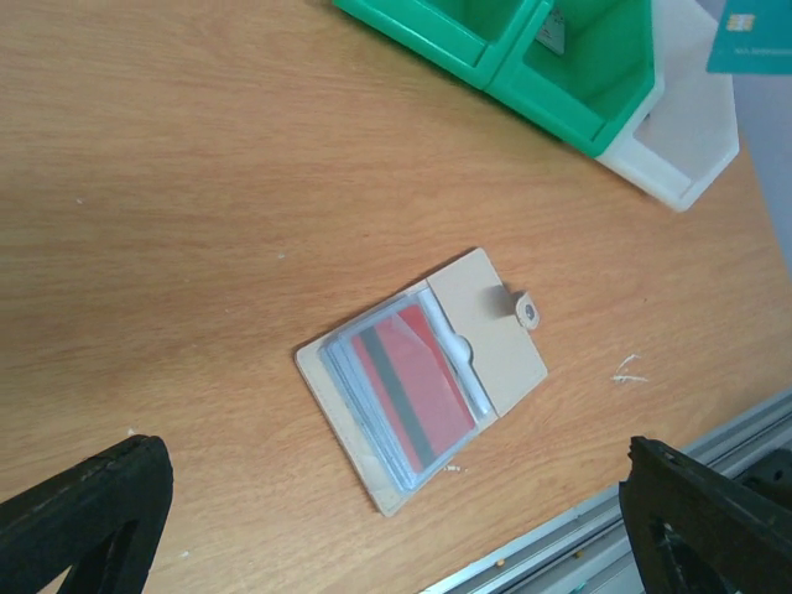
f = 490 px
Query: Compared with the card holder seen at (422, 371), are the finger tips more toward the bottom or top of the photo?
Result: Bottom.
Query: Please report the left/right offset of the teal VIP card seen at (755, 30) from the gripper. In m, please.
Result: 0.187 right
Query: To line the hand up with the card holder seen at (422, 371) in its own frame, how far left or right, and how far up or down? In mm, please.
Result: 15 right, 96 down
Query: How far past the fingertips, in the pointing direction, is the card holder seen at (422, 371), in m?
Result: 0.168
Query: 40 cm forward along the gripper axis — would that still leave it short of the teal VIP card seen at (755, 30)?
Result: No.
